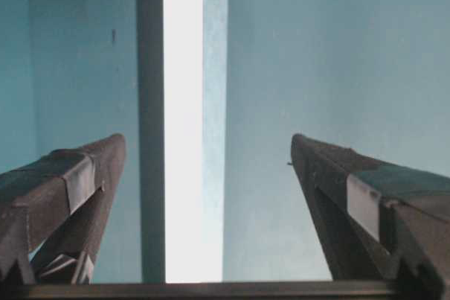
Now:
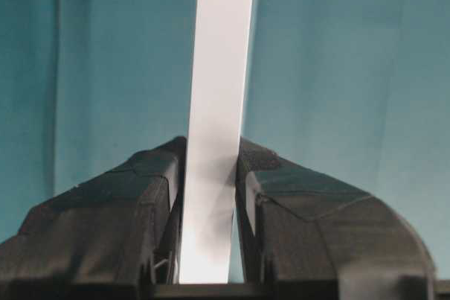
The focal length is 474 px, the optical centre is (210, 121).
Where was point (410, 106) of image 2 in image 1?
out of view
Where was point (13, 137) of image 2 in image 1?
out of view
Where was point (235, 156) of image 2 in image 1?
moved
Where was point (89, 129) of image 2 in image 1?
out of view
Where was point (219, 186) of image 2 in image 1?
moved
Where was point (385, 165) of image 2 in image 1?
out of view
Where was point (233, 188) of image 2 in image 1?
moved
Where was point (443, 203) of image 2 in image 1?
out of view
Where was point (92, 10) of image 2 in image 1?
out of view
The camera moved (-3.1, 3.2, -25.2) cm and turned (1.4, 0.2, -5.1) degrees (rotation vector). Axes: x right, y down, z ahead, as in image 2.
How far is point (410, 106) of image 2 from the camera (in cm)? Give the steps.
Same point in image 1: out of view, so can't triangulate
Estimated depth: about 49.0 cm
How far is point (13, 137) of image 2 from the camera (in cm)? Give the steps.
Same point in image 1: out of view, so can't triangulate
Estimated depth: about 48.8 cm
